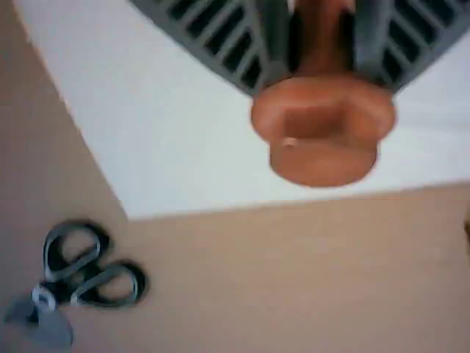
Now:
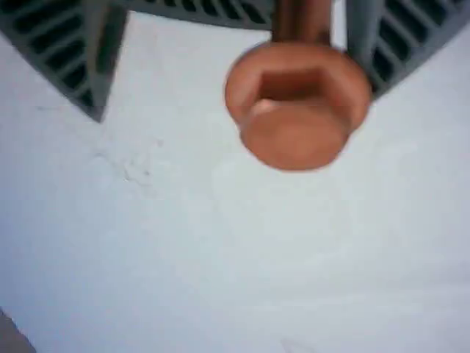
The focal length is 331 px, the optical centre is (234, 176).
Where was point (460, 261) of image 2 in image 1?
out of view
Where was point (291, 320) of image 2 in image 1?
out of view
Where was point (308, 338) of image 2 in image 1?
out of view
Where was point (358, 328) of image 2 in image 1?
out of view
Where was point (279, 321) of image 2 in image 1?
out of view
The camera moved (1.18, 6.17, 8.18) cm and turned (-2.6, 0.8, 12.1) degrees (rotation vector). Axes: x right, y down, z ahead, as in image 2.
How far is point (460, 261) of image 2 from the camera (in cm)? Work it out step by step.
Same point in image 1: out of view, so can't triangulate
Depth by eye ≈ 27.4 cm
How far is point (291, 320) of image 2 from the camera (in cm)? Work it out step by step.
Same point in image 1: out of view, so can't triangulate
Depth by eye ≈ 23.3 cm
